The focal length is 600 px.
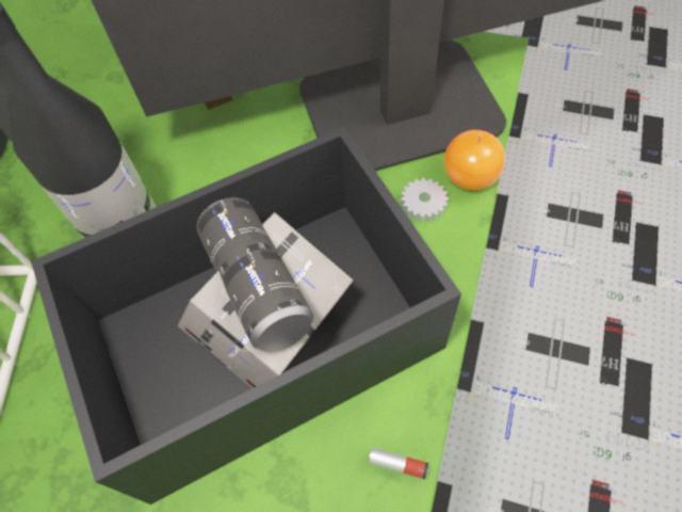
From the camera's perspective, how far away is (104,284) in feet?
1.846

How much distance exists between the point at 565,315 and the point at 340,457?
1063 mm

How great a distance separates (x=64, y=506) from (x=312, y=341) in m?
0.260

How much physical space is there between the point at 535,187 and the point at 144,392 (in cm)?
132.5

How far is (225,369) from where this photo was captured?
1.875ft

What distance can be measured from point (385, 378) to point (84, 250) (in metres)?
0.290

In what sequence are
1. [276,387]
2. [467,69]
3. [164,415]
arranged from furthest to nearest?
[467,69] > [164,415] > [276,387]

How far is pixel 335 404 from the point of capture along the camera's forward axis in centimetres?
54.5

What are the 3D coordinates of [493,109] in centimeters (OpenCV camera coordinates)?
(18.2, -17.4, 70.9)

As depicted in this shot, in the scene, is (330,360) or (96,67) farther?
(96,67)

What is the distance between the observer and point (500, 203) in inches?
63.42

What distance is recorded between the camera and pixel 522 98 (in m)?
1.793

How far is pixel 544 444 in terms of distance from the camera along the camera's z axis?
129.6cm

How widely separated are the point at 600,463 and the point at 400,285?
93.6 centimetres

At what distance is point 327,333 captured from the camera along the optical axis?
0.585 meters

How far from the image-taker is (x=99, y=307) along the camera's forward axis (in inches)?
23.13

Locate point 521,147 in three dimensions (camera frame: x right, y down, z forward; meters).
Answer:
(0.515, -0.308, 1.701)

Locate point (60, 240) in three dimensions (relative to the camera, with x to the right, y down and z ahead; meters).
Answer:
(-0.309, -0.017, 0.657)

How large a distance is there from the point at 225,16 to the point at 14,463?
17.71 inches

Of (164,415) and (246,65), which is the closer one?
(164,415)

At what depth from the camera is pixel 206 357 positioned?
57.8 cm

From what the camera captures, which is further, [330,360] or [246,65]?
[246,65]

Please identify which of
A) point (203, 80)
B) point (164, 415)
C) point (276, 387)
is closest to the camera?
point (276, 387)
